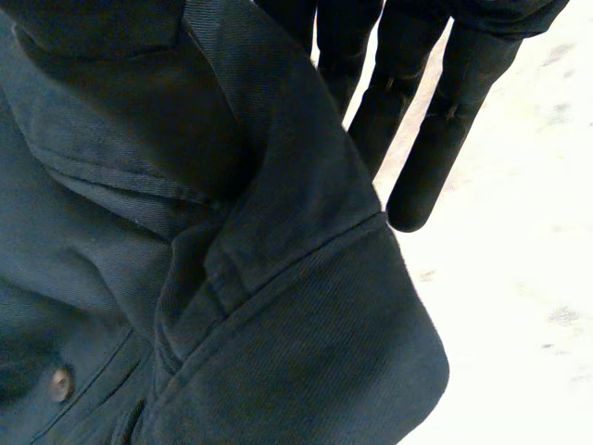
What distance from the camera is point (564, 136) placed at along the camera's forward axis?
0.529 metres

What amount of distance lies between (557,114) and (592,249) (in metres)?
0.203

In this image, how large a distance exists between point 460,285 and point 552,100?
1.044 ft

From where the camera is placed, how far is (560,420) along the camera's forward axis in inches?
22.15

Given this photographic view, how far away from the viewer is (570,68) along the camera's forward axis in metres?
0.518

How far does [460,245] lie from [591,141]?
0.235 m

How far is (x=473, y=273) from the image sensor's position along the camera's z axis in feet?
2.013

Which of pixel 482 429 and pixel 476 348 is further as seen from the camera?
pixel 476 348

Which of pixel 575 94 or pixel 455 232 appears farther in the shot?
pixel 455 232

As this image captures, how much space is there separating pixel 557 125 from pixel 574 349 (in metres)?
0.335

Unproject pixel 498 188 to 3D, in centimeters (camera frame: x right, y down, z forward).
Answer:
(32.9, -5.0, 58.3)

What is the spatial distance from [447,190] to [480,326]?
0.238m

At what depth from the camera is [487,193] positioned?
592 millimetres

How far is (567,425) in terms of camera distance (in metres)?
0.558

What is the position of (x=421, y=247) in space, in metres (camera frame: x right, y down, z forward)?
(0.232, 0.052, 0.661)

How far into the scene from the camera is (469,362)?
62.4 cm

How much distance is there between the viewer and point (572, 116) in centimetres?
52.2

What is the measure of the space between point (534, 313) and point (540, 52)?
1.305ft

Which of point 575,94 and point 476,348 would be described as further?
point 476,348

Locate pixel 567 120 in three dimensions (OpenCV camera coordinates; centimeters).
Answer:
(39.8, -14.4, 52.5)

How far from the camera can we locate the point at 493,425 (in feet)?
1.704
